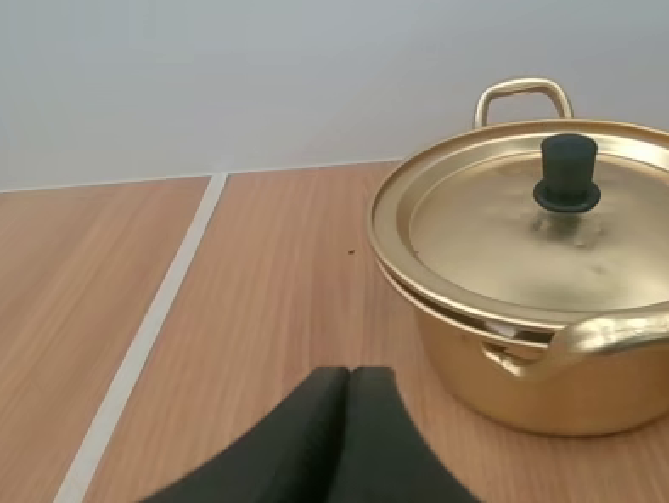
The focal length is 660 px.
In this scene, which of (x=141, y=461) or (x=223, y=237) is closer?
(x=141, y=461)

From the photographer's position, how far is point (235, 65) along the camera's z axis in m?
0.47

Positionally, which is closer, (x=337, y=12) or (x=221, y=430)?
(x=221, y=430)

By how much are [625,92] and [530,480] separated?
12.81 inches

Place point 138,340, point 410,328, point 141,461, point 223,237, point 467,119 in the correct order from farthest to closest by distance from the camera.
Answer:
point 467,119
point 223,237
point 138,340
point 410,328
point 141,461

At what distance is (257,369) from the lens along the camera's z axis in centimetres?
33.0

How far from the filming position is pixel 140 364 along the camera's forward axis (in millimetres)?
344

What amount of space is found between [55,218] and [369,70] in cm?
24.2

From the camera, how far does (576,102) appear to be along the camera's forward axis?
46.6cm

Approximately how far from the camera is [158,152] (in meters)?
0.52

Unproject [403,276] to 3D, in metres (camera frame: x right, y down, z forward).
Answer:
(0.026, 0.009, 0.246)

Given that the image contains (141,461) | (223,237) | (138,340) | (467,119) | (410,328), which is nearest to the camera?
(141,461)

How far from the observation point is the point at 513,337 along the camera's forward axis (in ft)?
0.73

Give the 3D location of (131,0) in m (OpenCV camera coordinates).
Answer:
(-0.132, -0.166, 0.449)

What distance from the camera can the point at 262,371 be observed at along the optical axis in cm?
32.9

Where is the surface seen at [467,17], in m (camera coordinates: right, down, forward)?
(0.090, -0.159, 0.436)

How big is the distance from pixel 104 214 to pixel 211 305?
0.15 metres

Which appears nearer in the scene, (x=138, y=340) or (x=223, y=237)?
(x=138, y=340)

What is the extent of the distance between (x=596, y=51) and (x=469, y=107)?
0.10 m

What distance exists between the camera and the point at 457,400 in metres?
0.28

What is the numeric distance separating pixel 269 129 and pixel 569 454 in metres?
0.34

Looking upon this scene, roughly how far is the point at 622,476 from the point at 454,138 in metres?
0.17

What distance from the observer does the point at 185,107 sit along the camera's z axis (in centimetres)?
49.8
